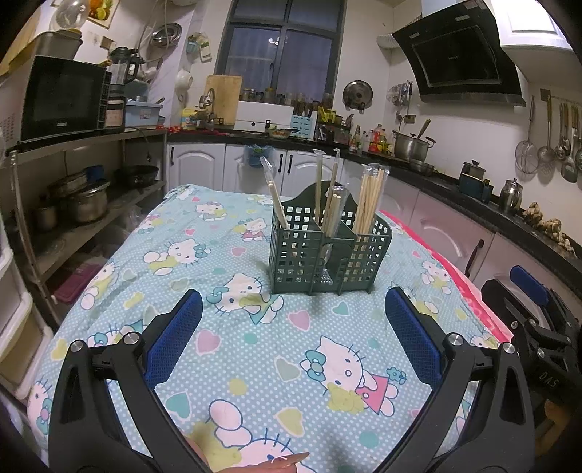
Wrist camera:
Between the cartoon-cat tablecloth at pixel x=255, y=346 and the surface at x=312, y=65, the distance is 2.308 m.
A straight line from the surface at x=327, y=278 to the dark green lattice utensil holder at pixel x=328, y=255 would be 0.043 m long.
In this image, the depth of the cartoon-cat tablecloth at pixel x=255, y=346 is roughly 0.235 m.
